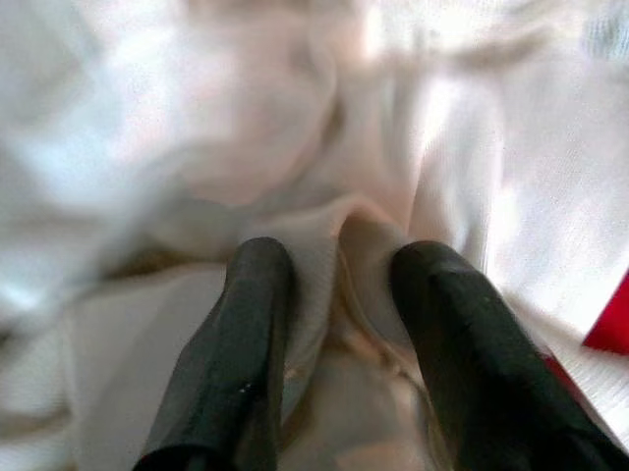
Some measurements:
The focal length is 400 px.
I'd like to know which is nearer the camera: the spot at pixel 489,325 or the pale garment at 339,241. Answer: spot at pixel 489,325
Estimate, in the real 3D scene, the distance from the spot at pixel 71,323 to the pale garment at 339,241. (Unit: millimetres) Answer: 79
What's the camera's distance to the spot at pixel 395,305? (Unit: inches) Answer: 3.7
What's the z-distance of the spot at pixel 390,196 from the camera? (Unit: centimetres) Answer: 11.2
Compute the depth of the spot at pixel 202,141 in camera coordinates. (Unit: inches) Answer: 4.7
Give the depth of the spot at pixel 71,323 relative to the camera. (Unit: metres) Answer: 0.112
